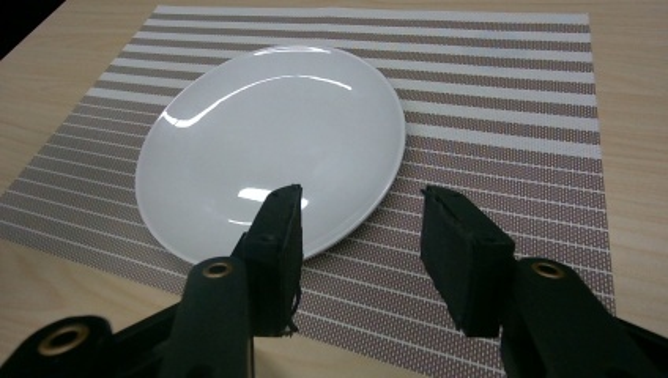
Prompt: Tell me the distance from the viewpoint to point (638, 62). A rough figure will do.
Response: 25 cm

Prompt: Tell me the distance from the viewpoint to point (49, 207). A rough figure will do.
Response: 28 cm

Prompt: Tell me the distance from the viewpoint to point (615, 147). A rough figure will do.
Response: 22 cm

